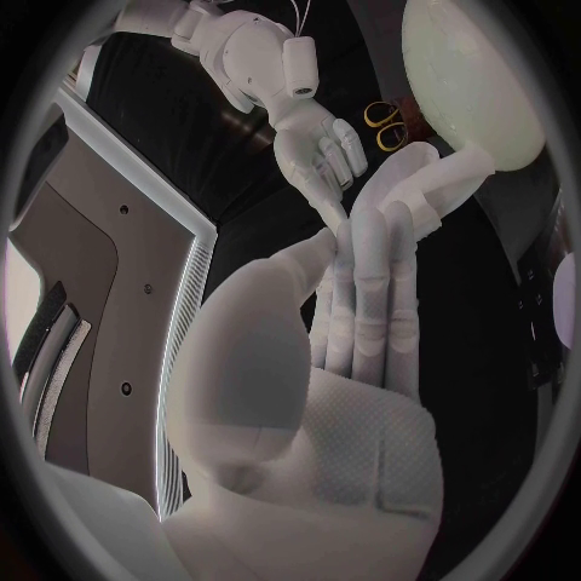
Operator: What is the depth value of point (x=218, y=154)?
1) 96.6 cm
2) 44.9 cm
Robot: 1
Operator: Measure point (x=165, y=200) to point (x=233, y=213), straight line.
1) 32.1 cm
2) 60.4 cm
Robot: 2
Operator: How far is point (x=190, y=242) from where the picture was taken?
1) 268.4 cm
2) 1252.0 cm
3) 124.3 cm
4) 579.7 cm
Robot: 3
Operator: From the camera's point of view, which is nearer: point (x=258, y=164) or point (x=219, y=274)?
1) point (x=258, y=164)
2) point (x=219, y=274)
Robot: 1
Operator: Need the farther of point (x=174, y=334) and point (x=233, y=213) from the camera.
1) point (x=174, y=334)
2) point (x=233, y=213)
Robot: 2
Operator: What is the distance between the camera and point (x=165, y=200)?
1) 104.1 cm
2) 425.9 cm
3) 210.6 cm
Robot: 1
